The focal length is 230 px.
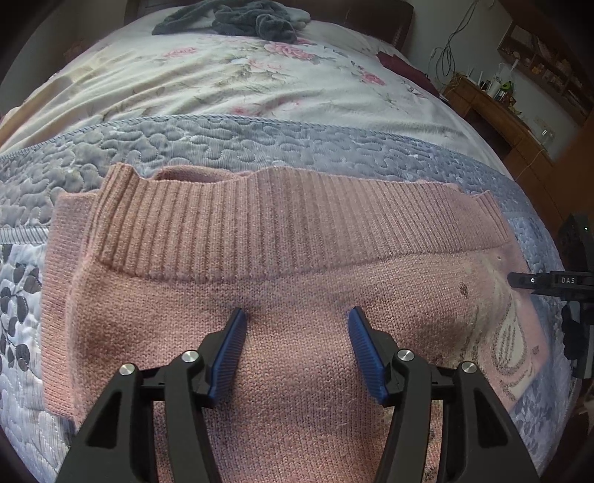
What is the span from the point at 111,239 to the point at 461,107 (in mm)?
2297

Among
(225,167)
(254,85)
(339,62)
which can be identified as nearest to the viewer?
(225,167)

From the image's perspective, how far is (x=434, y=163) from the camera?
0.990ft

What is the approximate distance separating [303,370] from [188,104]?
0.315 meters

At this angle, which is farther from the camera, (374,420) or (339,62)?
(339,62)

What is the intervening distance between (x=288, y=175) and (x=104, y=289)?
0.451 ft

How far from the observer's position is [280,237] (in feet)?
0.438

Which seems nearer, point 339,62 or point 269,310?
point 269,310

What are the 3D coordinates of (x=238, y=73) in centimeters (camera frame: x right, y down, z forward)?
(-10.9, -33.4, 31.6)

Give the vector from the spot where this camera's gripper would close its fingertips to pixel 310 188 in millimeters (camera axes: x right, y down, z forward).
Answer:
(9, -79, 23)

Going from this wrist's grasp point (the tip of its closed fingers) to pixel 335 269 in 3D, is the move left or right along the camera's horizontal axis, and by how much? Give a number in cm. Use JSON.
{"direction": "right", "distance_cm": 2.3}

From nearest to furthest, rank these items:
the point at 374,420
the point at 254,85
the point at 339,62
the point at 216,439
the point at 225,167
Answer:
the point at 216,439 < the point at 374,420 < the point at 225,167 < the point at 254,85 < the point at 339,62

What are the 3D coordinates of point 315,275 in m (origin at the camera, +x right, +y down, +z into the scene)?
(0.010, 0.013, 0.127)

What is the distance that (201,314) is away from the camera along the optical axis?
0.107 m

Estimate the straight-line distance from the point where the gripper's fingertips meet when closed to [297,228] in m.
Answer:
0.050

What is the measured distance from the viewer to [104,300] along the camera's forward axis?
8.4 centimetres

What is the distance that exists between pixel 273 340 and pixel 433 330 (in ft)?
0.322

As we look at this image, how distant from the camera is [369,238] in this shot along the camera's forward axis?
146 millimetres

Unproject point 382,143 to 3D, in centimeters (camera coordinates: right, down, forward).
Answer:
(12.6, -16.1, 29.2)

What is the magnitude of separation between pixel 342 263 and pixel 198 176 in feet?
0.421

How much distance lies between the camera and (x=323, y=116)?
29.5 cm

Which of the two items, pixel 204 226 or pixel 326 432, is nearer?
pixel 326 432

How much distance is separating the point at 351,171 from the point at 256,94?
19.8 centimetres

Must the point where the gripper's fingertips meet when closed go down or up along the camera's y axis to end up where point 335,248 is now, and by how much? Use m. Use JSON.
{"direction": "up", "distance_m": 0.037}

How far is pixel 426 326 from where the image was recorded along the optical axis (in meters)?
0.118

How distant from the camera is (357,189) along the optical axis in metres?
0.165

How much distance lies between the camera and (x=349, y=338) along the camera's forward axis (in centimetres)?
11.2
